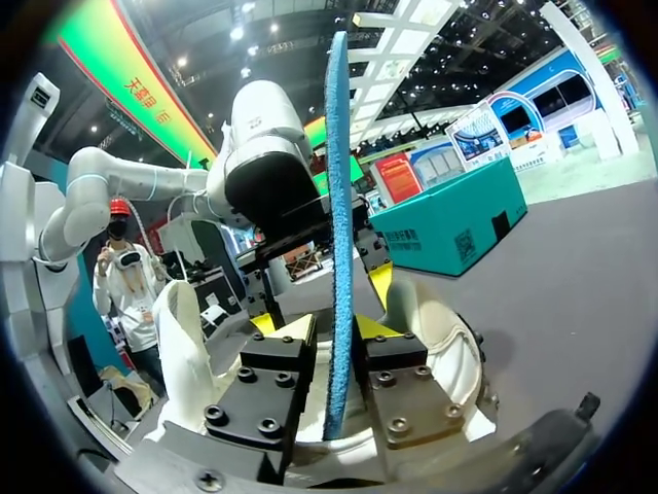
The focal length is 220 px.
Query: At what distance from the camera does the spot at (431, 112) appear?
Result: roughly 718.1 centimetres
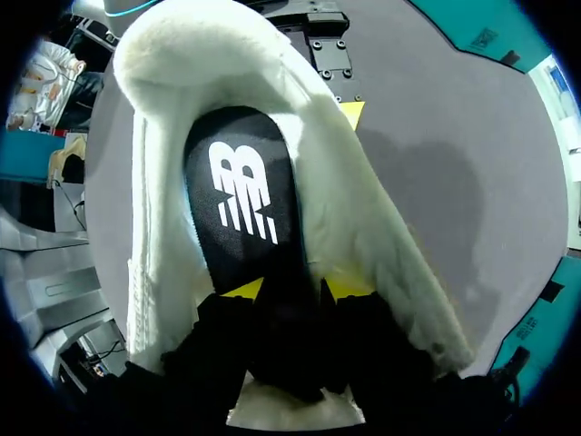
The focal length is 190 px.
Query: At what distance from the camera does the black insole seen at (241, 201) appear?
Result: roughly 9.4 centimetres
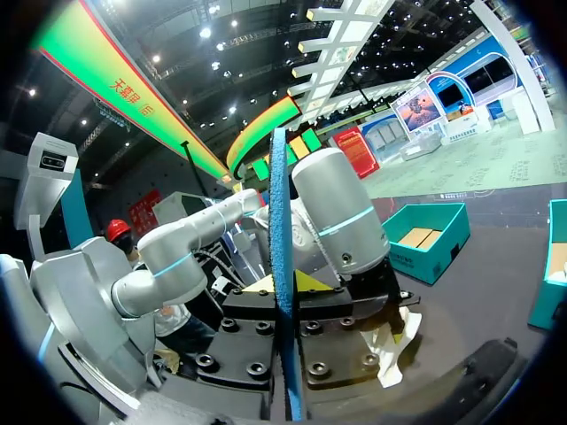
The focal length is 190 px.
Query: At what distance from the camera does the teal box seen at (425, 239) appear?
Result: roughly 66.7 centimetres
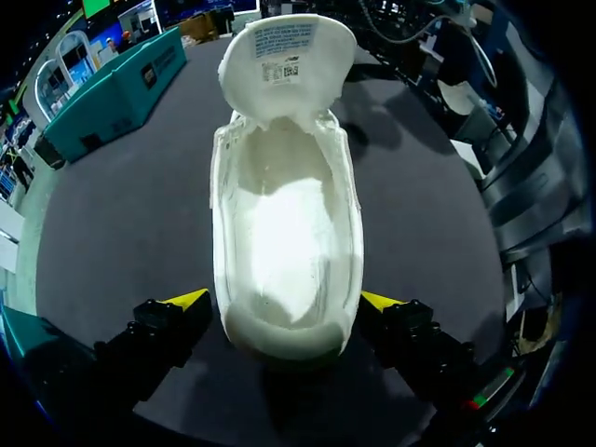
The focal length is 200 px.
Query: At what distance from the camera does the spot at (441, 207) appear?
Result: roughly 21.5 centimetres
